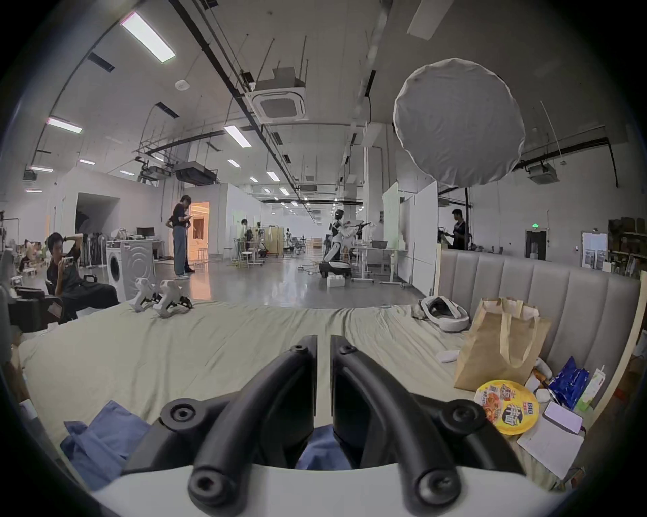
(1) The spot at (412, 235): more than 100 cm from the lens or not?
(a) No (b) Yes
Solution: (b) Yes
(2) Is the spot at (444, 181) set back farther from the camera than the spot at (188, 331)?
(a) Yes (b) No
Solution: (a) Yes
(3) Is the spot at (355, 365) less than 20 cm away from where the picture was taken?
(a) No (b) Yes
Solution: (b) Yes
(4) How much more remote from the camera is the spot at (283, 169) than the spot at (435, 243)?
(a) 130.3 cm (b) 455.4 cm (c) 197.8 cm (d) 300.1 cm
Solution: (b) 455.4 cm
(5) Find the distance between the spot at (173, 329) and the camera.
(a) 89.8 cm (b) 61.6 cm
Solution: (b) 61.6 cm
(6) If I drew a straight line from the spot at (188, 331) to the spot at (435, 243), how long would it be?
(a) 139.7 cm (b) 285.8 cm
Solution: (b) 285.8 cm
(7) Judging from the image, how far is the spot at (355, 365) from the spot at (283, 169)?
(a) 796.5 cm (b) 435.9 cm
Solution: (a) 796.5 cm
